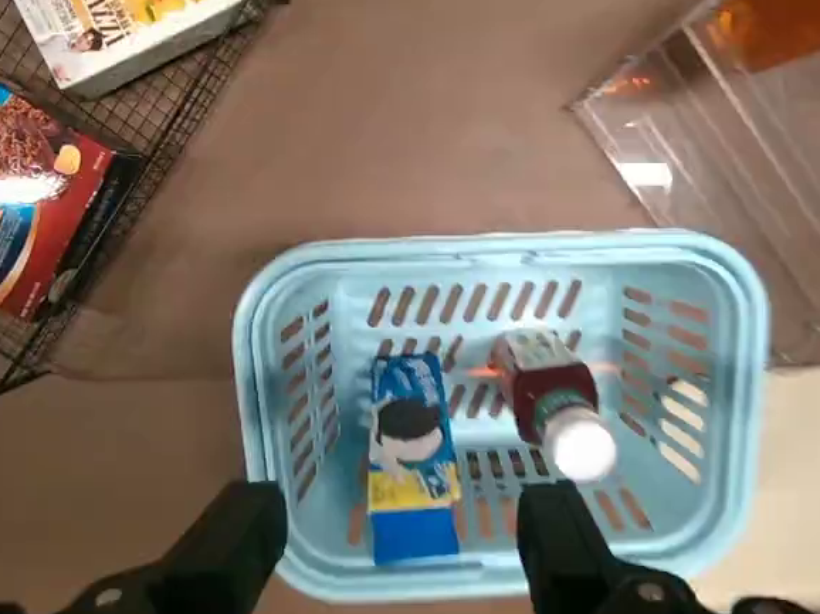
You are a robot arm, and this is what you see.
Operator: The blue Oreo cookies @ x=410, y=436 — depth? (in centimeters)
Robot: Along the camera's viewing axis, the blue Oreo cookies @ x=410, y=436 is 39.6 centimeters out.
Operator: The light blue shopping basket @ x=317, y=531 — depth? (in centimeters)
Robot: Along the camera's viewing axis, the light blue shopping basket @ x=317, y=531 is 38.2 centimeters out.
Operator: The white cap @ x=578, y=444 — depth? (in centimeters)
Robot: Along the camera's viewing axis, the white cap @ x=578, y=444 is 31.7 centimeters out.
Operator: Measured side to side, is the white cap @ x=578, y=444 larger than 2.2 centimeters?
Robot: yes
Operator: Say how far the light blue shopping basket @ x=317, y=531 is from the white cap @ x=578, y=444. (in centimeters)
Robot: Straight-line distance, the light blue shopping basket @ x=317, y=531 to the white cap @ x=578, y=444: 19.3 centimeters.
